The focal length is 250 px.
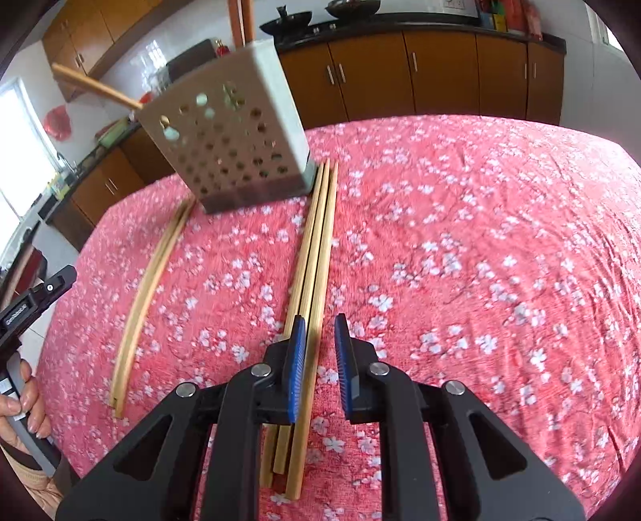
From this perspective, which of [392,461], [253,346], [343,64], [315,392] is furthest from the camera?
[343,64]

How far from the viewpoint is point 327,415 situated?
0.109 meters

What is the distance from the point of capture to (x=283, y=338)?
5.52 inches

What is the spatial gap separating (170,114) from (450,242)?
24.0 cm

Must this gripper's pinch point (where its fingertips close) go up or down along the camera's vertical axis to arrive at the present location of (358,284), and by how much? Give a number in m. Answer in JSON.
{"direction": "up", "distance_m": 0.022}

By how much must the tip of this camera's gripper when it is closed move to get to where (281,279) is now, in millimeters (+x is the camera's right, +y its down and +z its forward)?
(-28, -23, 43)

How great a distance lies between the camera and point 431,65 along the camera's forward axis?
87.2 centimetres

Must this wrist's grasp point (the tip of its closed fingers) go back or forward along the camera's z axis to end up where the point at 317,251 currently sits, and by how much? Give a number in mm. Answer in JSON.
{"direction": "forward", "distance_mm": 43}

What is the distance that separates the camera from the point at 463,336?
11.4cm

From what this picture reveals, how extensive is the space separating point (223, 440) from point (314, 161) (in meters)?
0.245

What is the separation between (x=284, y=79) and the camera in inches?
6.60

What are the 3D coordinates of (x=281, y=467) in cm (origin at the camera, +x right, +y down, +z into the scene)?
(-2.0, 10.8, 9.4)

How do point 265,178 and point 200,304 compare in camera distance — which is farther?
point 265,178

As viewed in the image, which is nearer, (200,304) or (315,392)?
(315,392)

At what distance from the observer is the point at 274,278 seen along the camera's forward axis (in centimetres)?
17.3

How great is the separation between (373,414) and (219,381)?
111mm

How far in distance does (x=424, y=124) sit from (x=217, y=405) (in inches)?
13.27

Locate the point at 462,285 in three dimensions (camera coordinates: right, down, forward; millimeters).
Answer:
(86, 15, 131)

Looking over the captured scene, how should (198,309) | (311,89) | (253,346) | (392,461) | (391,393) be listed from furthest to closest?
(311,89)
(198,309)
(253,346)
(391,393)
(392,461)

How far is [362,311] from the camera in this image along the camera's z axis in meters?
0.141

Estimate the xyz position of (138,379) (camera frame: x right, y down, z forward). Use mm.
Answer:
(-151, 100, 147)

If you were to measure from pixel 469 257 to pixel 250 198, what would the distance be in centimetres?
19.8

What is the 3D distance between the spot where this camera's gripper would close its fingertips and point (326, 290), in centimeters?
3.2

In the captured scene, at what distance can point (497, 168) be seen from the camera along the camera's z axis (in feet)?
0.606

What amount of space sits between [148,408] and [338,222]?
0.213 m

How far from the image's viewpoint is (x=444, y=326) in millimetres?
120
